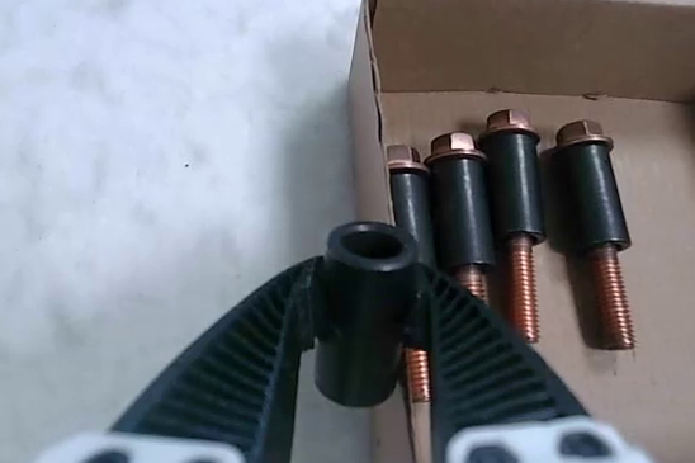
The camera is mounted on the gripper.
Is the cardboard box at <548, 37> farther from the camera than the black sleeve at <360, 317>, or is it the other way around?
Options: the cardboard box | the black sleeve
the cardboard box
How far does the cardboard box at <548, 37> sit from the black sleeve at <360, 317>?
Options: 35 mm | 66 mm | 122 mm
122 mm
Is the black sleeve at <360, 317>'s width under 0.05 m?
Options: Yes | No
Yes
